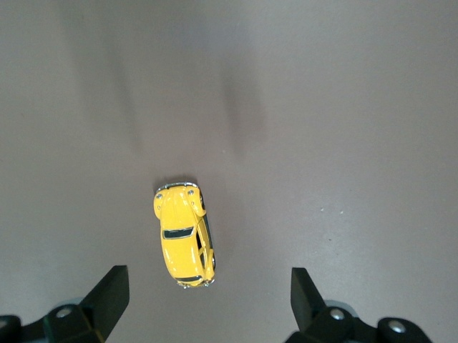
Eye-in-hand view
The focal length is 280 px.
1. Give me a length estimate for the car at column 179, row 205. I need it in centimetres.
About 10.8 centimetres
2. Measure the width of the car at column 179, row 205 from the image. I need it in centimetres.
About 4.9 centimetres
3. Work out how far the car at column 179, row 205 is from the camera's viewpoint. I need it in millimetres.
About 258 millimetres
